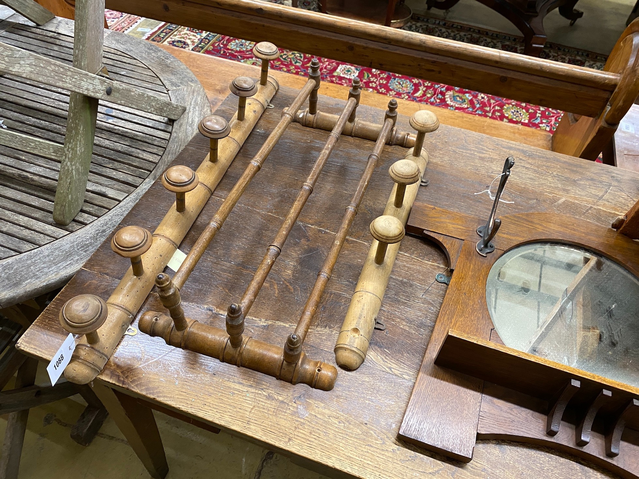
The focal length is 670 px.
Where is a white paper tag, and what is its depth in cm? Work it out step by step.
Position in the image: (61, 359)
Opposite edges: (51, 385), (73, 335)
Apparent size = √((73 - 51)² + (385 - 335)²) = 55 px
Actual size ≈ 8.8 cm
Depth = focal length × actual size / apparent size = 670 × 8.8 / 55 = 107.2 cm
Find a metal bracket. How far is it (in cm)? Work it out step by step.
Position in the image: (492, 220)
Opposite edges: (482, 255), (510, 156)
Apparent size = √((510 - 482)² + (255 - 156)²) = 103 px
Actual size ≈ 18.8 cm
Depth = focal length × actual size / apparent size = 670 × 18.8 / 103 = 122.3 cm
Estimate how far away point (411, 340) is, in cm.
116.0
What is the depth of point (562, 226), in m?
1.271
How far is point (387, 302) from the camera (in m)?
1.209
